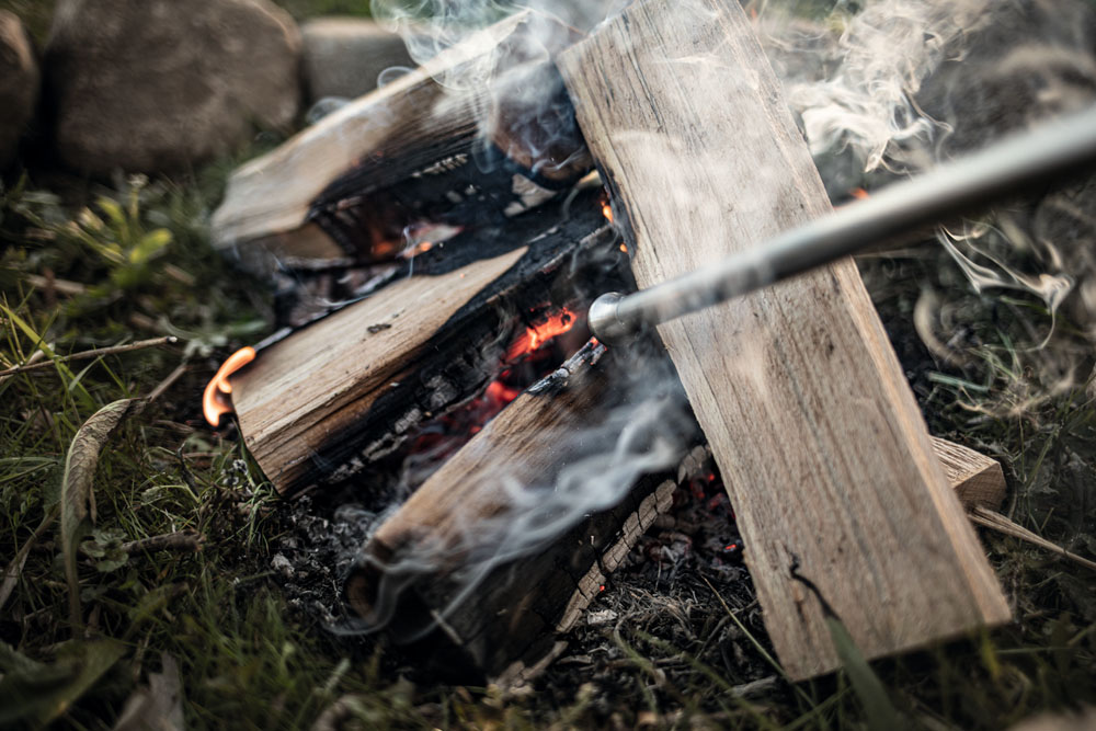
Would point (1077, 204) be more than 66 cm from the camera in this shot?
[A] Yes
[B] No
B
Compare the depth of the dry leaf at (83, 489) and the split firewood log at (417, 153); which is closer to the camera?
[A] the dry leaf
[B] the split firewood log
A
Is the camera closer to the charred log at (417, 344) than to point (175, 88)?
[A] Yes
[B] No
A
What's farther from the viewpoint: point (977, 361) or point (1091, 488)?
[A] point (977, 361)
[B] point (1091, 488)
A
Calculate the distance from the charred log at (417, 344) to point (1091, 488).
[A] 4.2 cm
[B] 31.0 cm
[C] 8.1 cm
[D] 15.9 cm
B
